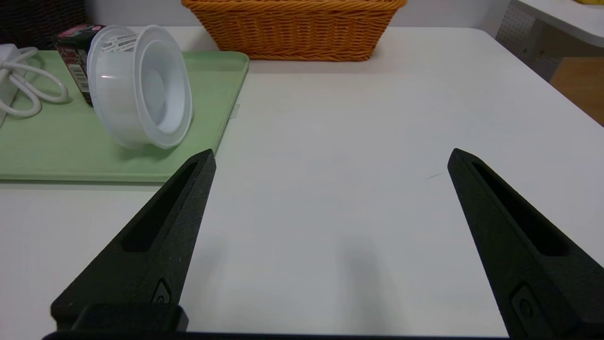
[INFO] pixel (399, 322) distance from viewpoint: 179 mm
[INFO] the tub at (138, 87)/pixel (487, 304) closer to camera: pixel (487, 304)
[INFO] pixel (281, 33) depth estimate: 417 mm
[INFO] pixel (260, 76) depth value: 420 mm
